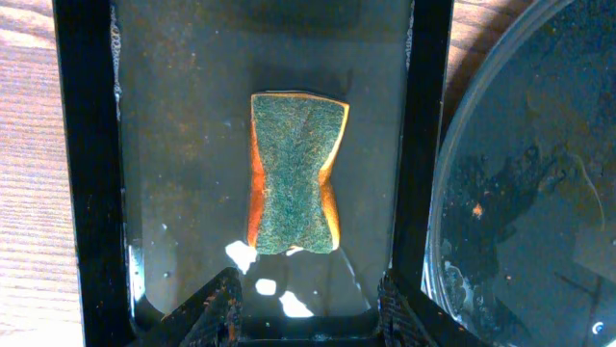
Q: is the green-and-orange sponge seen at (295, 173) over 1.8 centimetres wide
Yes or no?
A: Yes
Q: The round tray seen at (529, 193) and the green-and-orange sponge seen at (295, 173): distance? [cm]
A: A string stretched from the round tray seen at (529, 193) to the green-and-orange sponge seen at (295, 173) would measure 16.6 centimetres.
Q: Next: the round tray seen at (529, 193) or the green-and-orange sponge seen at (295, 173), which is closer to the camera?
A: From the camera's viewpoint, the closer of the round tray seen at (529, 193) and the green-and-orange sponge seen at (295, 173) is the green-and-orange sponge.
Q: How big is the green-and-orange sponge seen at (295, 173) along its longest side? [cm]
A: The length of the green-and-orange sponge seen at (295, 173) is about 8.6 centimetres.
